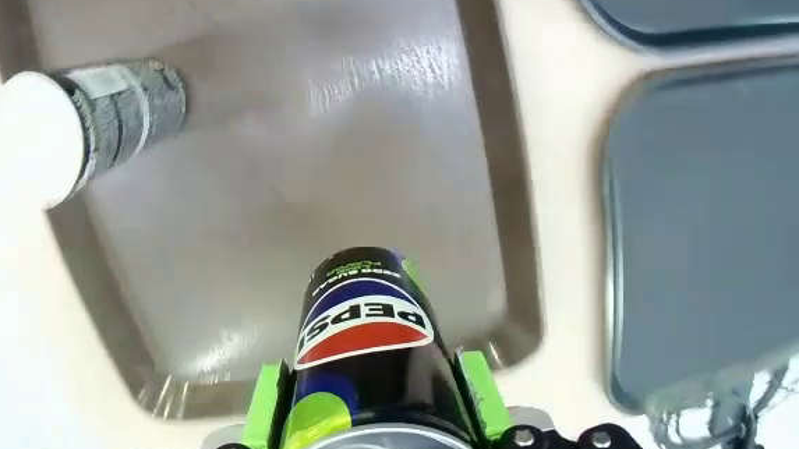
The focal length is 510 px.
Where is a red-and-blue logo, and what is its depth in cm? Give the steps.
Position in the image: (363, 315)
Edge pixels: (301, 329), (419, 306)
Size in the image = sqrt((419 - 301)^2 + (329 - 306)^2) = 120 px
True size: about 3.8 cm
Depth = focal length * true size / size in the image = 510 * 3.8 / 120 = 16.1 cm
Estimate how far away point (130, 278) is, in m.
0.32
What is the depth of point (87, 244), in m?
0.30
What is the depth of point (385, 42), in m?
0.26
